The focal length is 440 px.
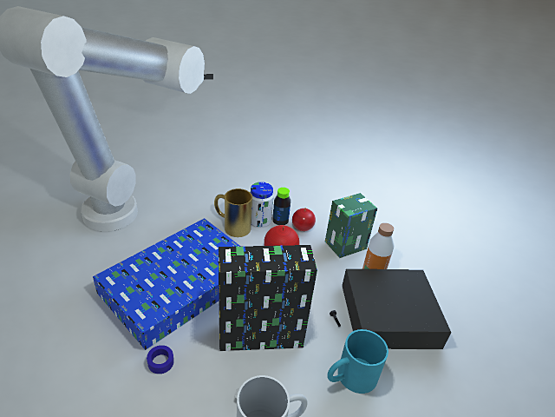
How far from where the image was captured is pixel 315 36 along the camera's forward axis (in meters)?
2.46

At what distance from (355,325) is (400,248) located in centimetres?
30.2

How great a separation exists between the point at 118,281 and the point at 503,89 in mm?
1832

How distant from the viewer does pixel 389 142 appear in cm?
155.3

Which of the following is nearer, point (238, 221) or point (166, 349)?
point (166, 349)

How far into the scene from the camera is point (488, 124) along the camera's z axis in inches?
67.52

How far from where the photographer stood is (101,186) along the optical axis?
39.70 inches

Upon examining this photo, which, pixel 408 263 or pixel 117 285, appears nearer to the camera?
pixel 117 285

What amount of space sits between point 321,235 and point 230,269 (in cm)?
45.8

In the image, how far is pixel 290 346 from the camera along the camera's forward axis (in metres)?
0.86

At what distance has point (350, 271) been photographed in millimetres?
969

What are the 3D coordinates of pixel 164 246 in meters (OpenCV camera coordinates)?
(-0.255, 0.085, 0.988)

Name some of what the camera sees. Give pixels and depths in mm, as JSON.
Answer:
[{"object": "jar", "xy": [262, 203], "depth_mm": 1094}, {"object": "bottle", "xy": [380, 248], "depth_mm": 956}, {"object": "mug", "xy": [355, 370], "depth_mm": 771}]

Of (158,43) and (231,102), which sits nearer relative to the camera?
(158,43)

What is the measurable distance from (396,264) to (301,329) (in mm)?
353

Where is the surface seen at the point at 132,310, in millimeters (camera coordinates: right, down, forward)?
(-280, 196, 841)

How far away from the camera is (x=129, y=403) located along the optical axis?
0.75 metres

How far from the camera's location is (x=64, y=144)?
1400mm
